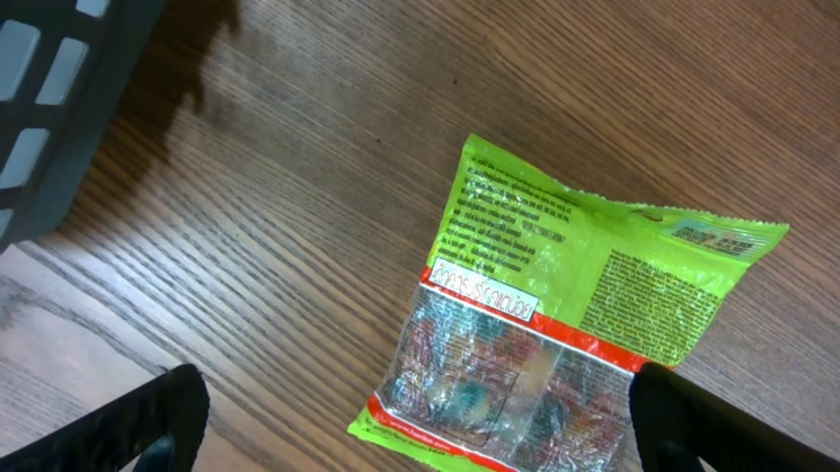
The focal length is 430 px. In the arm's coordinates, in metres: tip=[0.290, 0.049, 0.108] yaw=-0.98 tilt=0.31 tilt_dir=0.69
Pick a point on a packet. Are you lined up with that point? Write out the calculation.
Packet: pixel (575, 286)
Going straight down, the gripper lands at: (427, 277)
Offset right in the image ≈ 0.066 m
Offset up in the image ≈ -0.001 m
Image right, in the arm's axes = (cos(yaw), sin(yaw)) = (cos(-0.98), sin(-0.98)) = (0.557, -0.830)
Image up, in the arm's axes = (-sin(yaw), cos(yaw)) = (0.830, 0.557)
Move = offset right × image right + offset up × image up = 0.066 × (0.557, -0.830) + (-0.001) × (0.830, 0.557) = (0.036, -0.055) m
Target = tip + move = (0.290, 0.049) + (0.036, -0.055) = (0.326, -0.006) m
Length of the move = √(0.036² + (-0.055)²) = 0.066 m
Lined up (within 0.02 m)? 0.066 ≥ 0.02, so no
